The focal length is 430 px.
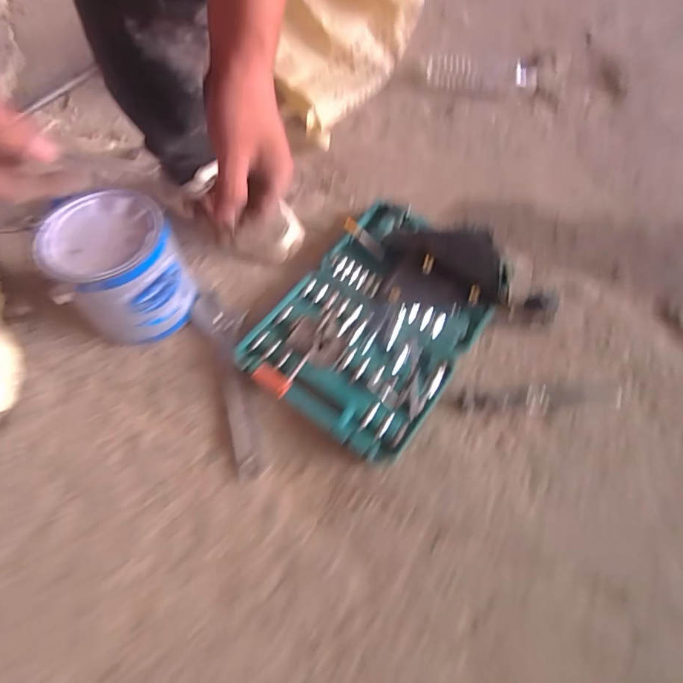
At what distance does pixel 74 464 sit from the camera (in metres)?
0.55

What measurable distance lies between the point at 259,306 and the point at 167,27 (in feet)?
1.17

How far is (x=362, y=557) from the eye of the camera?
0.52 m

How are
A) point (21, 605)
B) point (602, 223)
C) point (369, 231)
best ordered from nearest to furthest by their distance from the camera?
1. point (21, 605)
2. point (369, 231)
3. point (602, 223)

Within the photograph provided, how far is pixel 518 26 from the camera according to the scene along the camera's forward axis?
109.6cm

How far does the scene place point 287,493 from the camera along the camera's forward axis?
1.799 feet

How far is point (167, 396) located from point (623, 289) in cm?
75.8

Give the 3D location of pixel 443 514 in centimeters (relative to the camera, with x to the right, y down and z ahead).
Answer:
(12.5, 21.3, 53.3)

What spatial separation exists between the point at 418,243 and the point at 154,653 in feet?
2.04

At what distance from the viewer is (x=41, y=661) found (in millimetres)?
453

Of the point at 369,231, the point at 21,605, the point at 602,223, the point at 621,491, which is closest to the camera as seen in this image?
the point at 21,605

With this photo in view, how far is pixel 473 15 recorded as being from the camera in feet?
3.48

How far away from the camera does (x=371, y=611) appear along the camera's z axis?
495mm

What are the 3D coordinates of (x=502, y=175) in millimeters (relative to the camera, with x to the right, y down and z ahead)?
(318, -329, 858)

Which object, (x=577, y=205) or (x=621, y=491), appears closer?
(x=621, y=491)

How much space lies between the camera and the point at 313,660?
471mm

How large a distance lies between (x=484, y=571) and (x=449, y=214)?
1.993 ft

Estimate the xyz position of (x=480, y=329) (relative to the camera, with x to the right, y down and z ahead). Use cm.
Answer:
(20.7, -1.7, 64.6)

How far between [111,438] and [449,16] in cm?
122.6

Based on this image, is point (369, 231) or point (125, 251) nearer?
point (125, 251)

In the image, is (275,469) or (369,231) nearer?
(275,469)

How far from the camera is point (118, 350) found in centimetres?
63.4

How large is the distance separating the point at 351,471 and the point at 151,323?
1.111 ft
